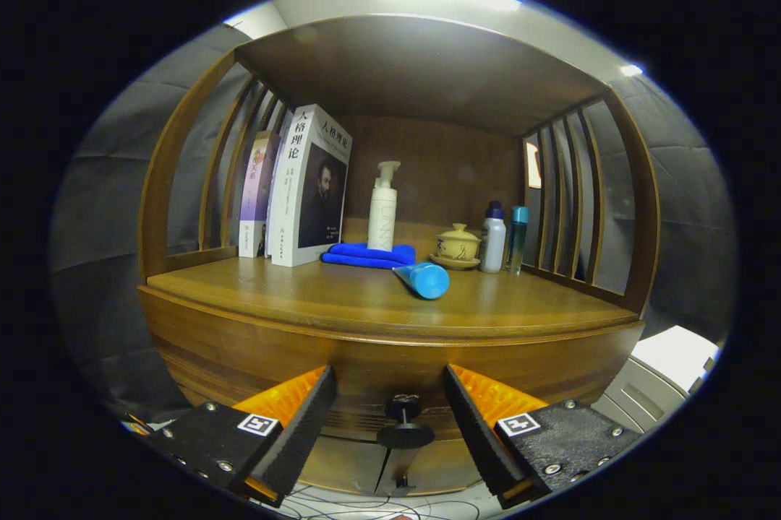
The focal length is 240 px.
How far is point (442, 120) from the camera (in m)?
0.422
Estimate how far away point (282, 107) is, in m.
0.315
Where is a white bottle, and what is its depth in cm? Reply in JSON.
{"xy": [381, 222], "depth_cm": 37.6}
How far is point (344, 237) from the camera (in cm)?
48.3
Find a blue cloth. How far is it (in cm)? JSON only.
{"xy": [346, 253], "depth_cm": 34.2}
